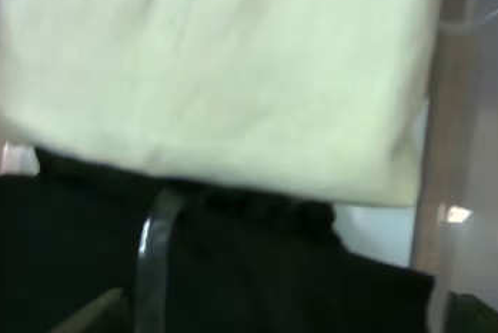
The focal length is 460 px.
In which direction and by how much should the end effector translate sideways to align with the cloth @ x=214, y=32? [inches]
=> left by 1.4 in
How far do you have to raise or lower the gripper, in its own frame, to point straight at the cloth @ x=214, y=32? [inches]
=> up by 1.3 in
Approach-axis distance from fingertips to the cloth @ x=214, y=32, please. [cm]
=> 11.7 cm
